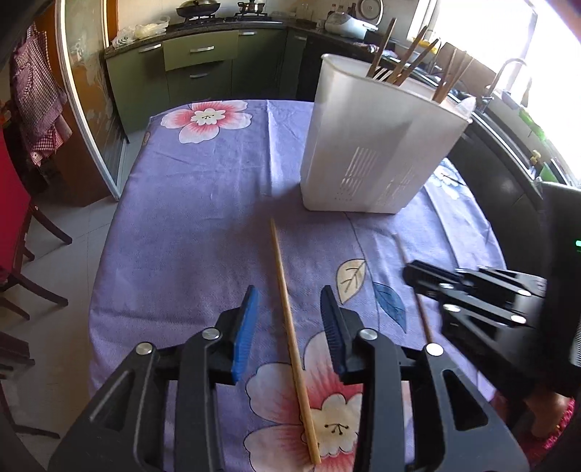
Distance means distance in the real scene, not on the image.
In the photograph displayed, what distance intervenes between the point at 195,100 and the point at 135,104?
18.13 inches

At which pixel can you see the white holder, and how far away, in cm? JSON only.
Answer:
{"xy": [377, 145], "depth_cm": 16.6}

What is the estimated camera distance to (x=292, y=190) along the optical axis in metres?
0.261

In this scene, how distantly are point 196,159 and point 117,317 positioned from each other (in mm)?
219

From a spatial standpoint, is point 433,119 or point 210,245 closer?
point 433,119

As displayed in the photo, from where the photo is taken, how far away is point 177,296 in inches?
7.04

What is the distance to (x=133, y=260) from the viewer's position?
188mm

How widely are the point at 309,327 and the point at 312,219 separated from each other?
0.115 metres

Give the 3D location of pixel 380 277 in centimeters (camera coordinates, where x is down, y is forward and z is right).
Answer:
(4.2, 21.7, 9.5)

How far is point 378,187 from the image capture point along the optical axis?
0.215m

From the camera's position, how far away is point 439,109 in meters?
0.126

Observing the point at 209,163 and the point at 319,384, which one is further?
the point at 209,163

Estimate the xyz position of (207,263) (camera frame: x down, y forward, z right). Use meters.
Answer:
(0.024, 0.200, -0.076)

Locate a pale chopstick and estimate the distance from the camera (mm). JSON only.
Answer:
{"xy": [292, 330], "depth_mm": 178}

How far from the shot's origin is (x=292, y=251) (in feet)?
0.718

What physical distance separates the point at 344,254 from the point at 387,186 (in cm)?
8.5

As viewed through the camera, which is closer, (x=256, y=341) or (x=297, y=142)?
(x=256, y=341)

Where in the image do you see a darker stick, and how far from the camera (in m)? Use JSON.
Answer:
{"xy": [423, 320], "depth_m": 0.197}

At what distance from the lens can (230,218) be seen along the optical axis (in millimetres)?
230

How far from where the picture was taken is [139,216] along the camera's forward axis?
215 mm
